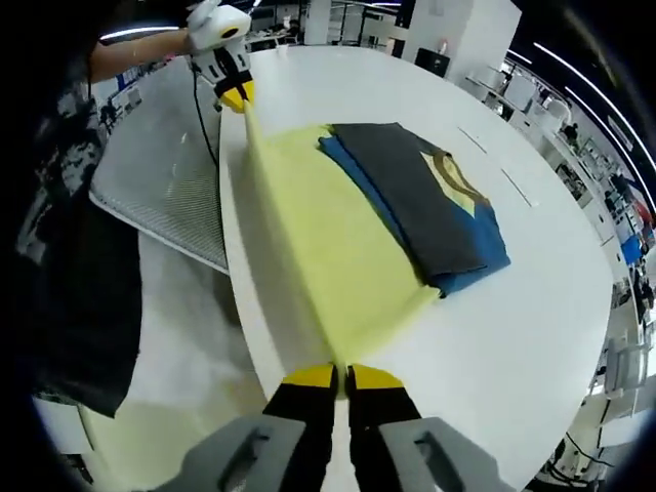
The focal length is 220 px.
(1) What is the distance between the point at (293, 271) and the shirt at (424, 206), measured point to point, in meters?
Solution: 0.203
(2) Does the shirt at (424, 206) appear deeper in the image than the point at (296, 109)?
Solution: No.
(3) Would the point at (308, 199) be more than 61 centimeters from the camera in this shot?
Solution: No.
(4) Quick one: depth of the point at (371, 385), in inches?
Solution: 3.2
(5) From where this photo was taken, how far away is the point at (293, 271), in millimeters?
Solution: 141
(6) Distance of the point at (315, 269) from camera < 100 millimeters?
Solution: No.
